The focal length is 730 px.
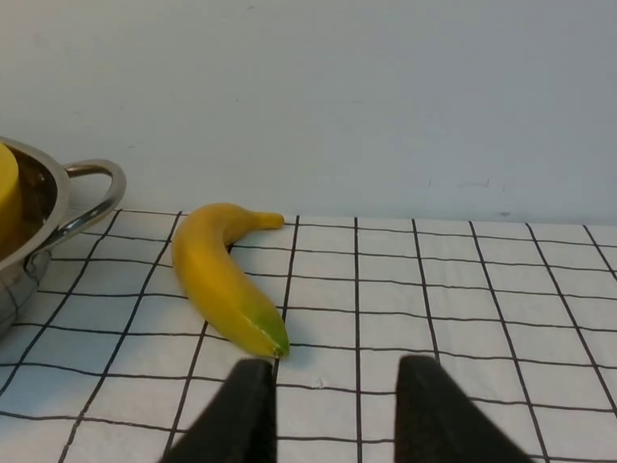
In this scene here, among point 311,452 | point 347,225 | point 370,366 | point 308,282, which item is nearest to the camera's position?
point 311,452

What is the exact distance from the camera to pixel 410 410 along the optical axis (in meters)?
0.11

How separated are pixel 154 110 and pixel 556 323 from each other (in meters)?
0.34

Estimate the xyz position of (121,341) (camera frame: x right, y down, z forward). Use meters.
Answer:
(-0.113, 0.066, 0.443)

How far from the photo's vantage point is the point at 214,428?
9.1cm

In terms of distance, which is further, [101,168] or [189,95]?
[189,95]

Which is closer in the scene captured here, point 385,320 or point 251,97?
point 385,320

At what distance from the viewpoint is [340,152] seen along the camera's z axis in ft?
1.92

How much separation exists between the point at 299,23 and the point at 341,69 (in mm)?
47

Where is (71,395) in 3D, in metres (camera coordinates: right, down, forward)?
(-0.128, 0.088, 0.397)

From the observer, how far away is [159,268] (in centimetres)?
51.7

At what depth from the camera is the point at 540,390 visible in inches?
16.41

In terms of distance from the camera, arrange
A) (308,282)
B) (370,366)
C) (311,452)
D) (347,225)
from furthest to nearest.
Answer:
(347,225) > (308,282) > (370,366) > (311,452)

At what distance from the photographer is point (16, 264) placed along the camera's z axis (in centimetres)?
38.7

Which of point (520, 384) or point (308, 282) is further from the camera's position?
point (308, 282)

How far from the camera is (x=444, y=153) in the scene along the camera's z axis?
58.4cm

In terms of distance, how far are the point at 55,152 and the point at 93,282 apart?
0.483ft

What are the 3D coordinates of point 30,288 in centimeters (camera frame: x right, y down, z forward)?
(-16.3, 3.3, 43.2)

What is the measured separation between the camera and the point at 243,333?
42.6 centimetres

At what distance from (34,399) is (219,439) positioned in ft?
1.11

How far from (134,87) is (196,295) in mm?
198

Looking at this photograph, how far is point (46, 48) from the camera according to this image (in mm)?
552

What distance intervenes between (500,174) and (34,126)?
376mm
